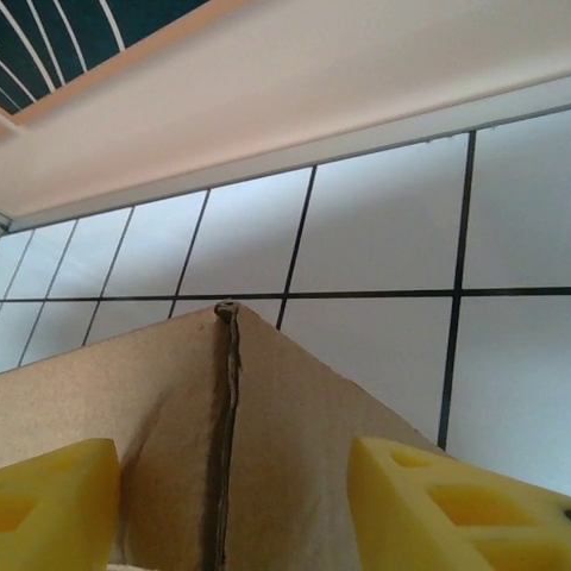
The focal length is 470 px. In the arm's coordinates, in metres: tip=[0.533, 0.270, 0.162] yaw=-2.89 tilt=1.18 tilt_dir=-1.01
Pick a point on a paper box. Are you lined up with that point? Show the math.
Paper box: pixel (164, 405)
Spot straight below the gripper: (233, 463)
Offset right in the image: about -0.005 m
Offset up in the image: about 0.009 m
Image right, in the arm's axes = (cos(yaw), sin(yaw)) = (cos(-2.89), sin(-2.89)) = (-0.969, -0.249)
Image up, in the arm's axes = (-sin(yaw), cos(yaw)) = (0.249, -0.969)
Move = offset right * image right + offset up * image up = -0.005 * (-0.969, -0.249) + 0.009 * (0.249, -0.969) = (0.007, -0.007) m
Target = tip + move = (0.533, 0.270) + (0.007, -0.007) = (0.540, 0.263) m
Distance to move = sqrt(0.007^2 + (-0.007)^2) = 0.010 m
Lined up (within 0.02 m)? 0.010 < 0.02, so yes
